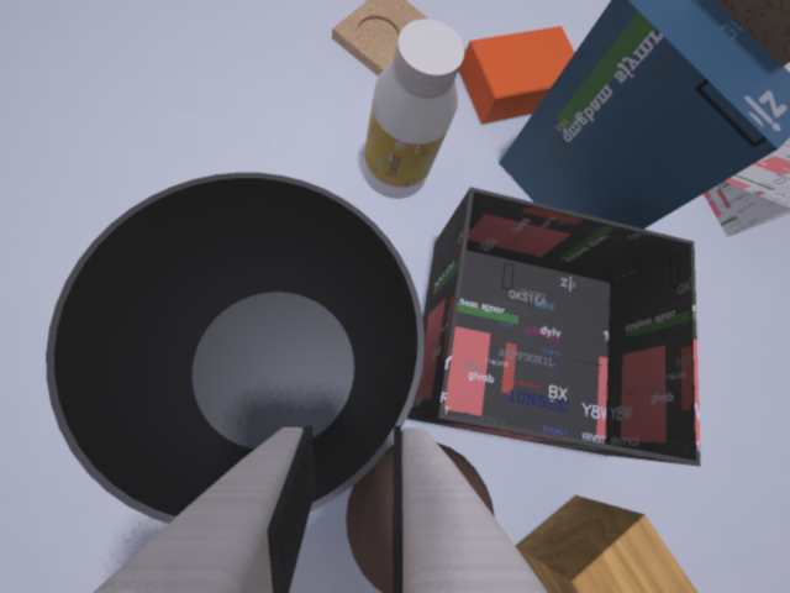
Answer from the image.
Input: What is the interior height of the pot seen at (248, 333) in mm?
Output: 100 millimetres
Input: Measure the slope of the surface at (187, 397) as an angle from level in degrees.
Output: 70°
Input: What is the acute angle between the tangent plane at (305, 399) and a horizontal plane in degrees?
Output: 0°
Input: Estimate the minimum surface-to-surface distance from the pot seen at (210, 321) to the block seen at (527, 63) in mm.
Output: 158 millimetres
